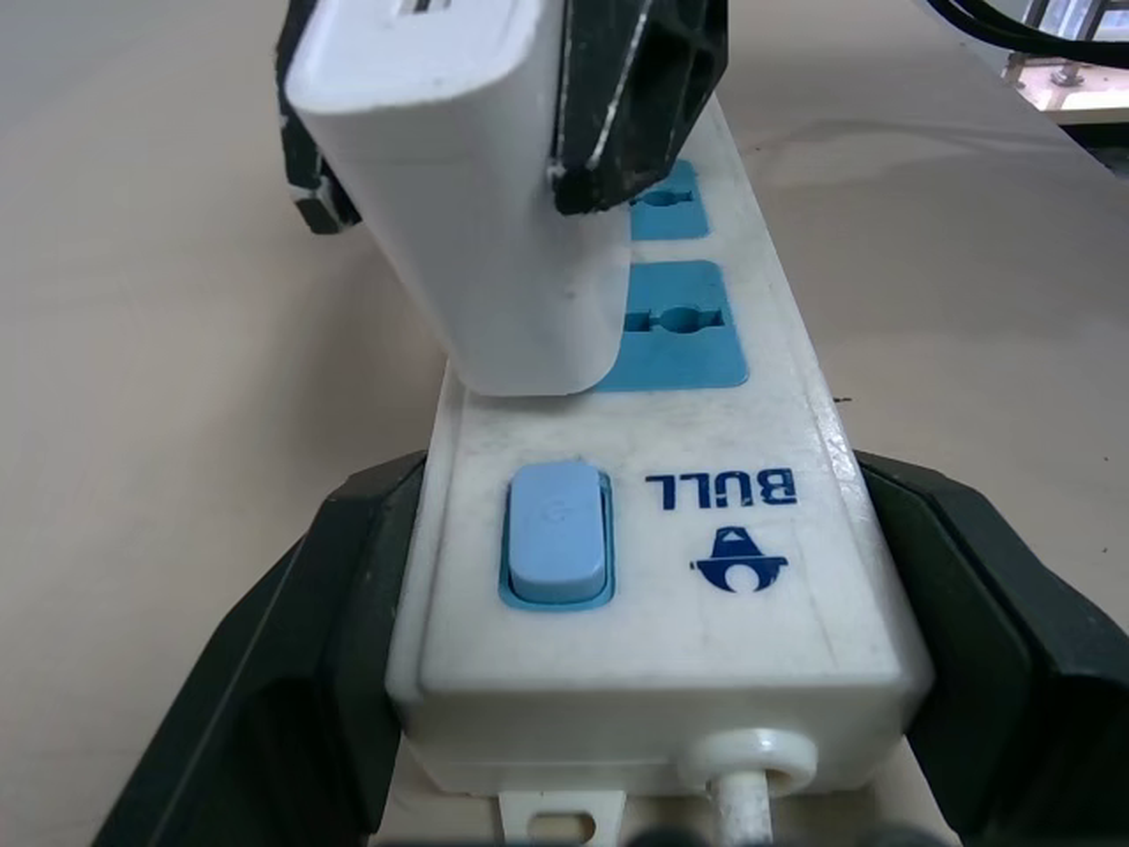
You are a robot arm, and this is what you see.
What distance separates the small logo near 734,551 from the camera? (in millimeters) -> Roughly 79 millimeters from the viewpoint.
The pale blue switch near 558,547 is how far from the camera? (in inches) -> It's roughly 3.0 inches from the lens.
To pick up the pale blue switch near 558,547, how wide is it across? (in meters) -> I'd say 0.011 meters.
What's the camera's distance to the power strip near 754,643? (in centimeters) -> 7.0 centimeters.
